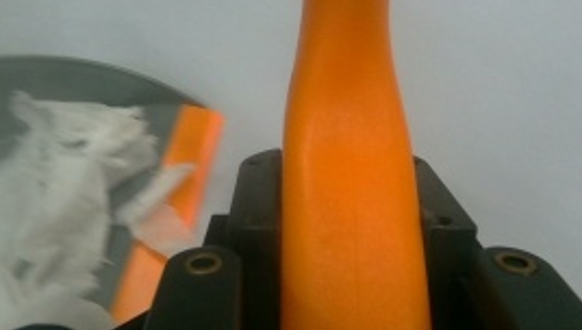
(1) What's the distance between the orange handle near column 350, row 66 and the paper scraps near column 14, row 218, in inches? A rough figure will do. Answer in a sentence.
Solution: They're about 6 in apart.
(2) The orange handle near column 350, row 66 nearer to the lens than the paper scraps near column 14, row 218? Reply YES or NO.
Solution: YES
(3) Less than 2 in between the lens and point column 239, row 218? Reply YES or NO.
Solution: NO
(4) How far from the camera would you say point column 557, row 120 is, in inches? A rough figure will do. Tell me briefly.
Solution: Maybe 7 in.
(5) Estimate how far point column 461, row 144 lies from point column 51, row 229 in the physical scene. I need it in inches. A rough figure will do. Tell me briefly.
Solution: Around 6 in.
